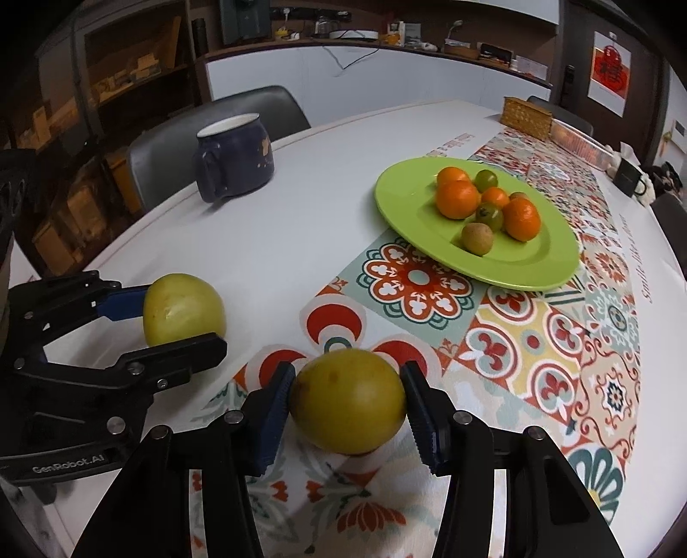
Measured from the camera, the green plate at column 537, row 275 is 16.7 centimetres away.
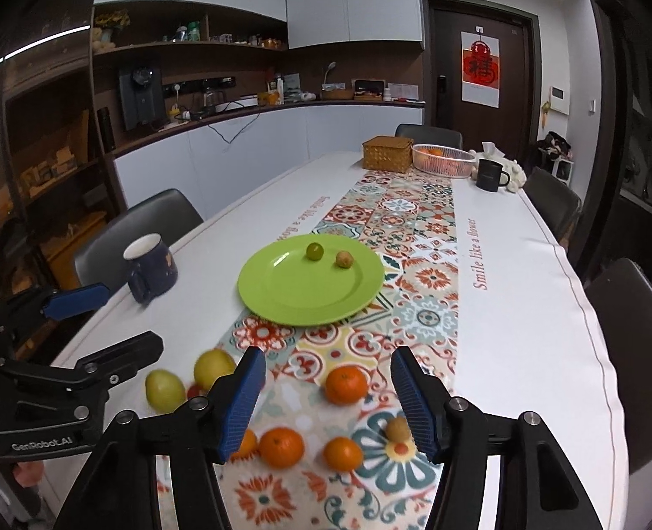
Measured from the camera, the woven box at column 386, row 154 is 85.5 centimetres away.
